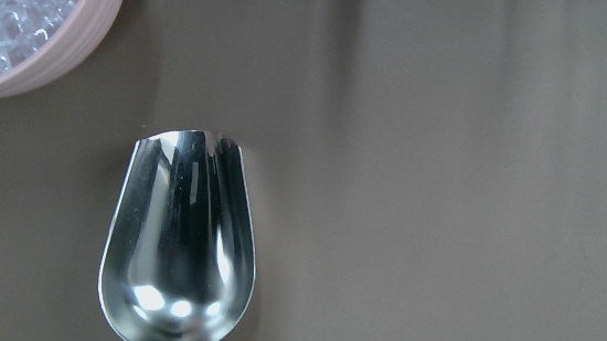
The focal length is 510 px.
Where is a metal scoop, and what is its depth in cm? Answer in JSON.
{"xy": [178, 248], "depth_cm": 33.3}
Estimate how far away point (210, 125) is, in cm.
35.8
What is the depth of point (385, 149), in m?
0.36
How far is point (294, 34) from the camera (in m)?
0.36
